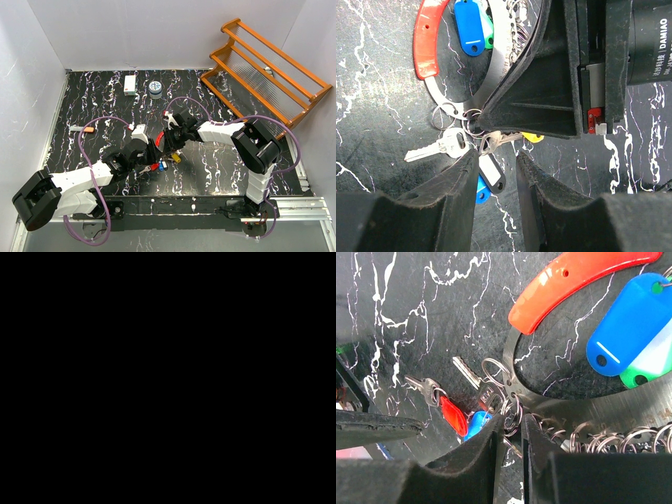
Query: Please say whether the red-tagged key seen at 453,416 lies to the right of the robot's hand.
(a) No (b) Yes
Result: (a) No
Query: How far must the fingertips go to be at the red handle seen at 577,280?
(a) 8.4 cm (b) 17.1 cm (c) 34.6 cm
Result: (a) 8.4 cm
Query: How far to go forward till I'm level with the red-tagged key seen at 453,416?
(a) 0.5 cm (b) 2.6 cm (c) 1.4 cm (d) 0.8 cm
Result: (b) 2.6 cm
